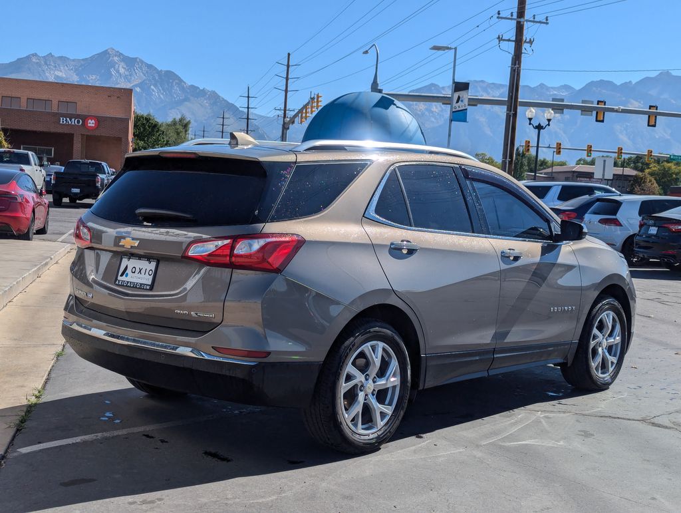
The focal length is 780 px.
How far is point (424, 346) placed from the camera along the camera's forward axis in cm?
490

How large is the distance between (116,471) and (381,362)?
1624 millimetres

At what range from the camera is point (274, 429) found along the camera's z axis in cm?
509

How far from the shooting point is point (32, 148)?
6688 centimetres

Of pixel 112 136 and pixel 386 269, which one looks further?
pixel 112 136

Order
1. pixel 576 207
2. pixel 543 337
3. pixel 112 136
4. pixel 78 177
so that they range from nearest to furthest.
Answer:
1. pixel 543 337
2. pixel 576 207
3. pixel 78 177
4. pixel 112 136

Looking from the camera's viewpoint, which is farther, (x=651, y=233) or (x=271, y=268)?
(x=651, y=233)

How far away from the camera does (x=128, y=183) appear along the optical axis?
4.85 m

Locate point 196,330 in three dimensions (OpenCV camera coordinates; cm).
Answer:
(-77, 40, 420)

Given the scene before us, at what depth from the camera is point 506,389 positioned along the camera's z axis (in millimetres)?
6516

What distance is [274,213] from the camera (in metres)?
4.24

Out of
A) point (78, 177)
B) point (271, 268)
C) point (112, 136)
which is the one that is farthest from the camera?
point (112, 136)

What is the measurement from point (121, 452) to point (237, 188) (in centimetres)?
166

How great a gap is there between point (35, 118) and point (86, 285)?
212ft

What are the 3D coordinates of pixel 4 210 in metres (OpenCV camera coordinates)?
(-6.42, -0.88, 14.98)

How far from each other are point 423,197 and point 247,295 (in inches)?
62.4

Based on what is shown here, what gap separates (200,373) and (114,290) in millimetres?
801

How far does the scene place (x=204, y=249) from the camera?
13.7 feet

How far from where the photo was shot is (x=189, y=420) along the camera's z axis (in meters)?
5.22

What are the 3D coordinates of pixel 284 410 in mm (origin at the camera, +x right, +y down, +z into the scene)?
(-398, 1092, 5539)

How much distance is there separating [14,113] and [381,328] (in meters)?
65.6

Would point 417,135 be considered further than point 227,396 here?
Yes

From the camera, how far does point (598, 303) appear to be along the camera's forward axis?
643 cm
